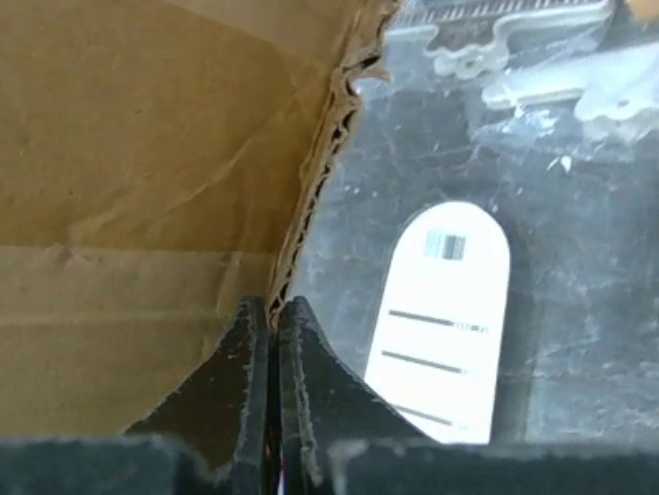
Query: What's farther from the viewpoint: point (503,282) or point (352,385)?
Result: point (503,282)
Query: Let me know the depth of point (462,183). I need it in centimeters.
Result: 39.5
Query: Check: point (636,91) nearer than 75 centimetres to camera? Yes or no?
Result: yes
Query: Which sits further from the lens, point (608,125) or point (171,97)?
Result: point (608,125)
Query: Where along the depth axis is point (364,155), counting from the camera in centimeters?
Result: 43.7
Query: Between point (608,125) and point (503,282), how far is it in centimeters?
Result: 9.0
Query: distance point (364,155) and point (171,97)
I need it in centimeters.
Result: 32.6
